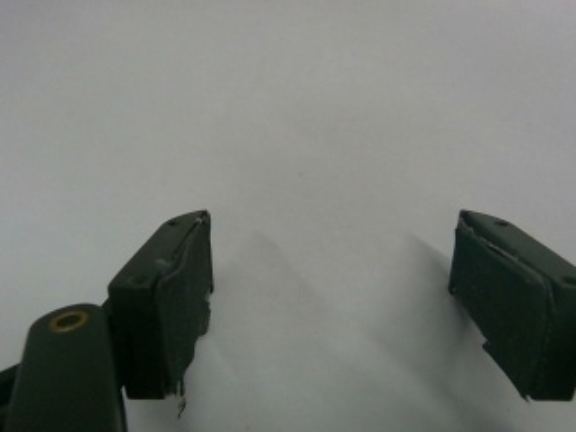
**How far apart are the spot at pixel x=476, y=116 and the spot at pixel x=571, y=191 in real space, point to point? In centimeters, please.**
roughly 4.2 cm

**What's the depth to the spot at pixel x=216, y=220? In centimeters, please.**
12.7 cm or so.

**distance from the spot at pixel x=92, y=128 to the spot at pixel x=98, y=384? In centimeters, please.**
I get 12.1 cm.

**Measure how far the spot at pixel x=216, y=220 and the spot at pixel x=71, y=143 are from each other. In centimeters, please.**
Close to 6.4 cm.

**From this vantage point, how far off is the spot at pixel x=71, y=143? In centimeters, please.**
14.3 cm from the camera.

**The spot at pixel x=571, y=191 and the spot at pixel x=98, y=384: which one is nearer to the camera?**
The spot at pixel x=98, y=384, it seems.

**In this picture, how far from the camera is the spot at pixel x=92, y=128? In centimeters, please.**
14.6 cm.

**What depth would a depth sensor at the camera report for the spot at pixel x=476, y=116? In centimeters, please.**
Roughly 14.4 cm.

